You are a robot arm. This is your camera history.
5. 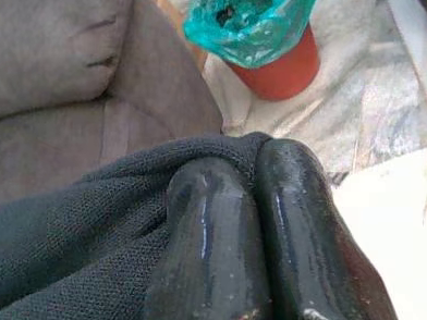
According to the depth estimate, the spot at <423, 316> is 71.5 cm from the camera.
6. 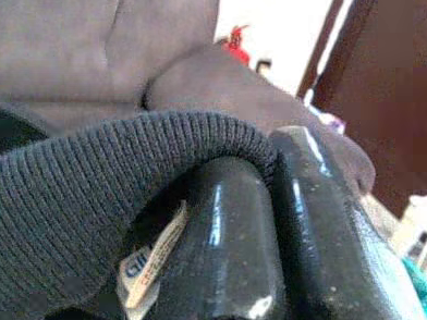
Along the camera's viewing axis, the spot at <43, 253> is 7.7 cm out.
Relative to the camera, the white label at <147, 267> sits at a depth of 7.9 cm.
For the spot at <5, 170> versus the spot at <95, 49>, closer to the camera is the spot at <5, 170>.
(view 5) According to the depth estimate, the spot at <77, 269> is 10.7 cm from the camera.
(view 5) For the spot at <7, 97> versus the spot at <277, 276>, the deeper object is the spot at <7, 97>.
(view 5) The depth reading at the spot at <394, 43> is 100.8 cm.
